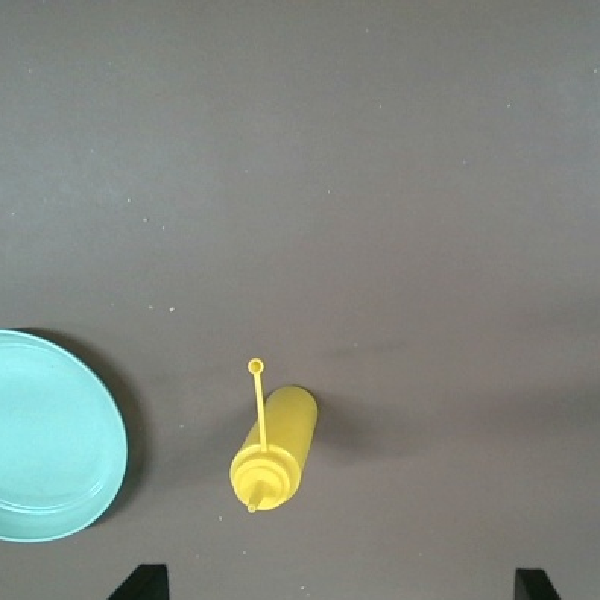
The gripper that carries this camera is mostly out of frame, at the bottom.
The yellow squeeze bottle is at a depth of 15.1 inches.
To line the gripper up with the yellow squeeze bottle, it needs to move 2.5 inches left.
